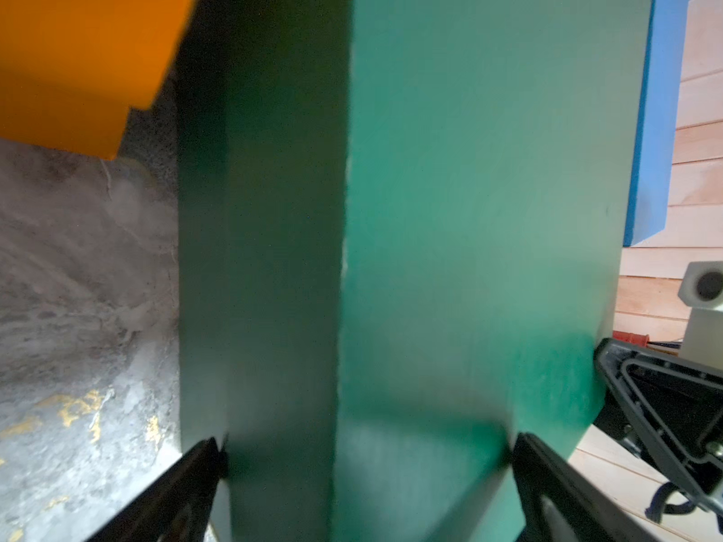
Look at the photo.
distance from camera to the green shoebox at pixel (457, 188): 5.8 cm.
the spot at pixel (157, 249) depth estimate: 13.0 cm.
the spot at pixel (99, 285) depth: 11.9 cm.
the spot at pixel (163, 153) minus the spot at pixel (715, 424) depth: -2.4 cm.
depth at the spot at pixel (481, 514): 8.5 cm.
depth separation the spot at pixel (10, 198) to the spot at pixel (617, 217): 5.3 cm.
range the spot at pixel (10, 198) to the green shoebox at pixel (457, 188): 14.2 cm.
